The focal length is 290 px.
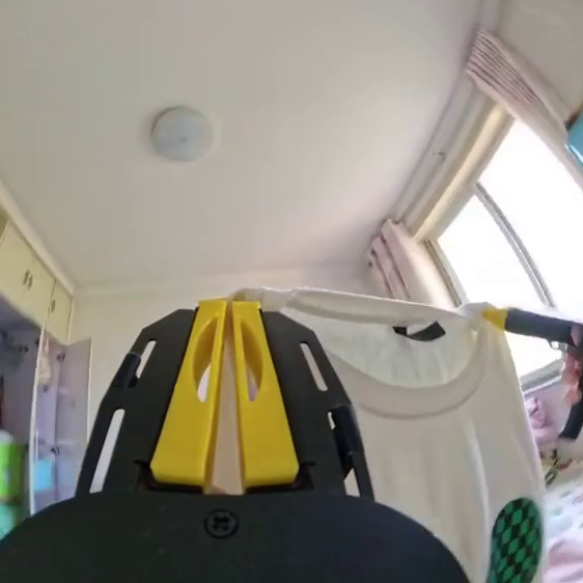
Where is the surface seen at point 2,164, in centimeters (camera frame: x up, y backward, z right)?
(73.7, -97.9, -154.4)

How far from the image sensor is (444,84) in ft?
4.91

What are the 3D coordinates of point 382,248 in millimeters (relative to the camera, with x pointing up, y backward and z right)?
(406, -2752, 877)

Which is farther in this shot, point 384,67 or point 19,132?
point 384,67

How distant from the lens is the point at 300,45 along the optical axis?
1128 millimetres

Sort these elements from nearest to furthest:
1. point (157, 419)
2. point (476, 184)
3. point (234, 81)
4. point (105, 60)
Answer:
point (157, 419) < point (105, 60) < point (234, 81) < point (476, 184)

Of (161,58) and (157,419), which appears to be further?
(161,58)

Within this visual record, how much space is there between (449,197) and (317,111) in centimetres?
130.1

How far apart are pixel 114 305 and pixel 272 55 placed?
2321 millimetres

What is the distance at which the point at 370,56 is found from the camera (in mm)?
1258

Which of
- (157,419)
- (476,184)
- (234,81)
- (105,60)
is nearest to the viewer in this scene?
(157,419)

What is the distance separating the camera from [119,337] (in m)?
2.20

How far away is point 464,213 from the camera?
2.15 m

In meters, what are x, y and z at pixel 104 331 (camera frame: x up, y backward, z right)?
(-0.354, -2.174, -1.618)

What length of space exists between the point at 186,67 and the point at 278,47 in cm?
45.0

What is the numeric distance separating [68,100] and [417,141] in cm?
219.0

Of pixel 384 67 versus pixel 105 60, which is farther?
pixel 384 67

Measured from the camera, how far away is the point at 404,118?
1.70 meters

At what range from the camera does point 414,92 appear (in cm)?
152.7

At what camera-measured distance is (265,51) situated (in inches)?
43.80

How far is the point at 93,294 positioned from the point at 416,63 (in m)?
3.07

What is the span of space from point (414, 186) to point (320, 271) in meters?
1.25

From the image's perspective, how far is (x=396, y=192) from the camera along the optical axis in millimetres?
2348
